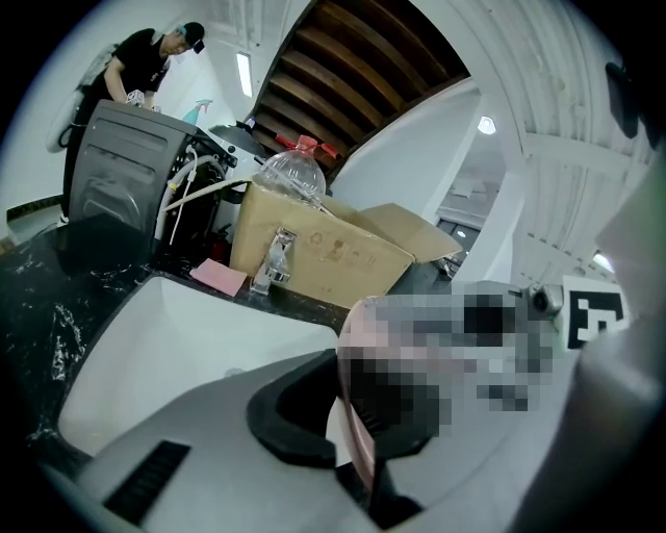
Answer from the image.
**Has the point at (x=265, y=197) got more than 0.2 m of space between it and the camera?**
yes

